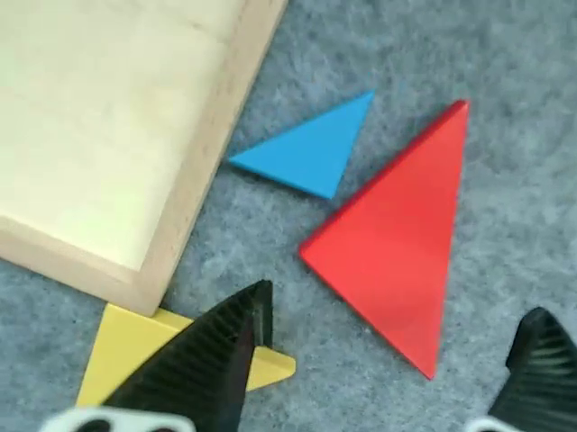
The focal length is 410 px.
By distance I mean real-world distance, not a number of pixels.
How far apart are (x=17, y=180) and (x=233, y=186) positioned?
0.224 feet

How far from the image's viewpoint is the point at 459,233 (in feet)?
0.452

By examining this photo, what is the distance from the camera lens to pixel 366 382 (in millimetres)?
154

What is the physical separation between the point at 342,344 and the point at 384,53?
0.100 meters

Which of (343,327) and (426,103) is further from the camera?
(343,327)

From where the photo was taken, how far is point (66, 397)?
0.512 feet

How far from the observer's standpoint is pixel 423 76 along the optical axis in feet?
0.406

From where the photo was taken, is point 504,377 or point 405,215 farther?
point 504,377

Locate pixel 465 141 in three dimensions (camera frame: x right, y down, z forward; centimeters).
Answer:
(5.3, -2.4, 12.9)

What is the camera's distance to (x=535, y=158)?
0.130m

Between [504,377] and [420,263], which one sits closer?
[420,263]

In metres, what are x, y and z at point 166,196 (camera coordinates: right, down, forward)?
(-0.043, -0.006, 0.132)

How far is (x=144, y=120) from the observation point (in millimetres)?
125

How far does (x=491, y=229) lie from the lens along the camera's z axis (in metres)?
0.137

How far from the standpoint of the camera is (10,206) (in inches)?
5.19

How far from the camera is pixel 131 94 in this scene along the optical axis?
123 millimetres

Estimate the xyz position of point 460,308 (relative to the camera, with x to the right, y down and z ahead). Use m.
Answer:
(0.058, 0.033, 0.146)

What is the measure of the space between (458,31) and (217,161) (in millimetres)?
81

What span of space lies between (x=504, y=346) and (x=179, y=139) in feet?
0.445

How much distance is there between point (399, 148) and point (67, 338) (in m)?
0.136

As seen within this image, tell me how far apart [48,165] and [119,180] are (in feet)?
0.073
